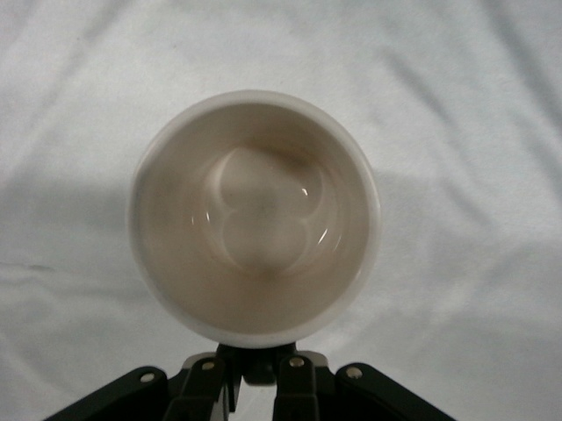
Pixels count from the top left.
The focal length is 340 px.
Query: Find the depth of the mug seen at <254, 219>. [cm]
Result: 19.8 centimetres.
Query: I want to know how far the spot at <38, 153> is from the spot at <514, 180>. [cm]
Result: 36.7 centimetres.
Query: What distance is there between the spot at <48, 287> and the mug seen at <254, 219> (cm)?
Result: 20.6 centimetres.
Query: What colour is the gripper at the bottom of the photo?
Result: The gripper is black.
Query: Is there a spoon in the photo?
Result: No, there is no spoon in view.
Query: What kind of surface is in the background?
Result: A wrinkled, pale grey or white cloth.
